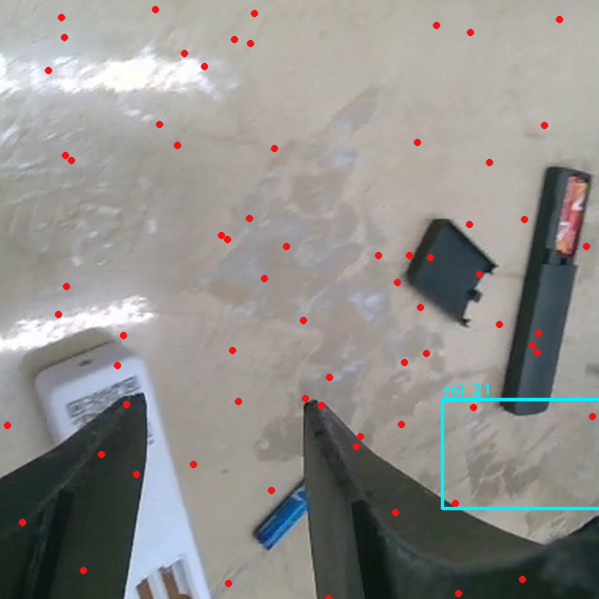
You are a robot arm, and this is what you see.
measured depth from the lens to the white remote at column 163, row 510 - 23.2 centimetres
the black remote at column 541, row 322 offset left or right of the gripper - right by 18.1 centimetres
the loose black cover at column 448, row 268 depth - 31.4 centimetres
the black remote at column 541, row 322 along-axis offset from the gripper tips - 15.6 centimetres
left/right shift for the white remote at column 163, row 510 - left by 2.7 centimetres
